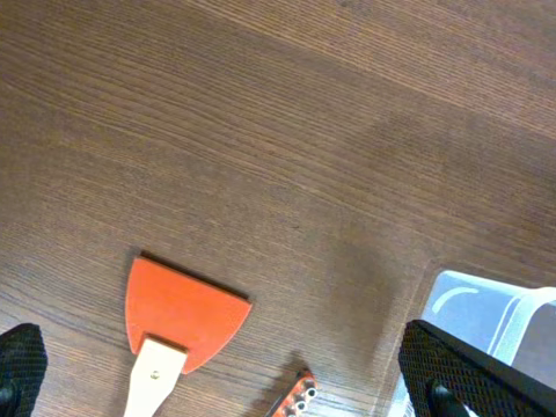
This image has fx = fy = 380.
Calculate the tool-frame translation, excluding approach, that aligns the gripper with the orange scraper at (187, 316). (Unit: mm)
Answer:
30 mm left, then 131 mm down
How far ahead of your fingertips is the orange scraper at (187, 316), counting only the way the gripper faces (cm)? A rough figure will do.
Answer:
approximately 15 cm
